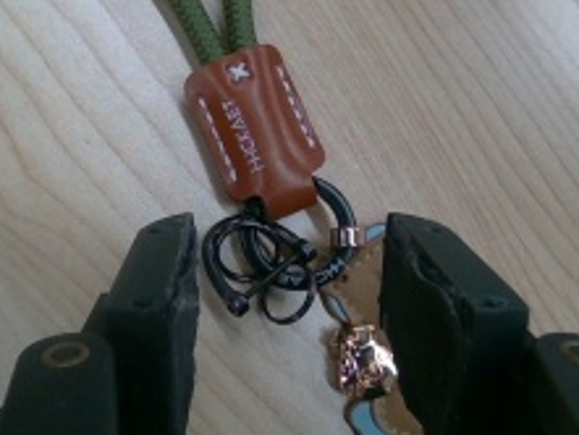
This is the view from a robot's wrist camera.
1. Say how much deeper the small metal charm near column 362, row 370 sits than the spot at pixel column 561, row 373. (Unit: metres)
0.074m
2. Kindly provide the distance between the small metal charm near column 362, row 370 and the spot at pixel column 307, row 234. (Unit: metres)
0.036m
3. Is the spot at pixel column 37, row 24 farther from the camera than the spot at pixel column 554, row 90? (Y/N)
N
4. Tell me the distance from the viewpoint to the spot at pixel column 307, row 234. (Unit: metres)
0.145m
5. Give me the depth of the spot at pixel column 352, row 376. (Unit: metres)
0.140m
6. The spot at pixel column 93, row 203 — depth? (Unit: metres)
0.132m
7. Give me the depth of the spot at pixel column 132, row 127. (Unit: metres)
0.136m
